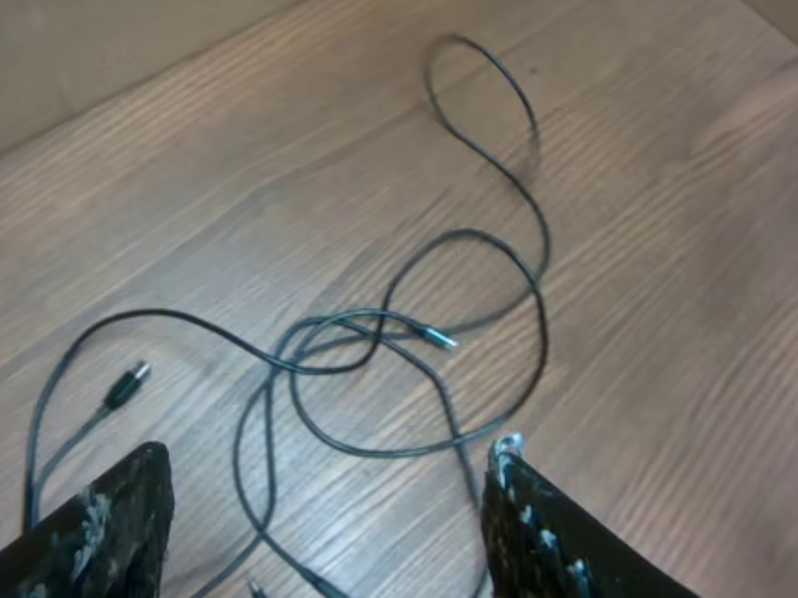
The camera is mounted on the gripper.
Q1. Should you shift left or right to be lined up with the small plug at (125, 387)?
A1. left

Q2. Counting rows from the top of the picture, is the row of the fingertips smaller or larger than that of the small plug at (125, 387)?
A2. larger

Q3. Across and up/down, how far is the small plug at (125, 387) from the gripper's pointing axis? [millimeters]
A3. 157 mm to the left, 207 mm down

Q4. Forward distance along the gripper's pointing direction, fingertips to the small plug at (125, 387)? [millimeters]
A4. 291 mm

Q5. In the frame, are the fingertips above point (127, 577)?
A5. yes

